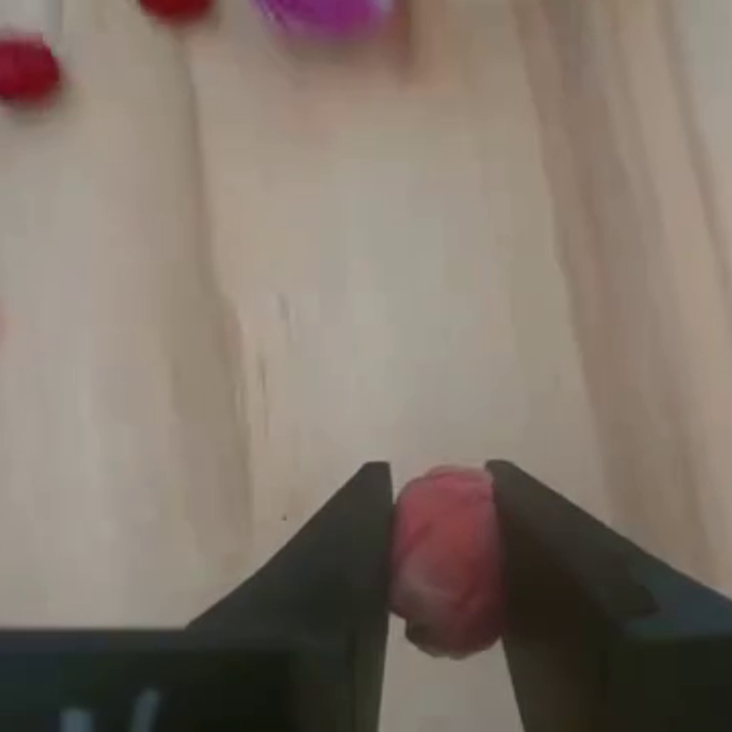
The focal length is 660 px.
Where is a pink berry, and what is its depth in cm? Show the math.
Pixel: (444, 558)
Edge pixels: (447, 466), (447, 655)
Size in the image = 655 - 466 = 189 px
Actual size ≈ 2.7 cm
Distance from the camera = focal length · actual size / size in the image = 660 · 2.7 / 189 = 9.4 cm
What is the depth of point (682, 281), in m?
0.21
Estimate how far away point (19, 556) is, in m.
0.21
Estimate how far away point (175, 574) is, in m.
0.21
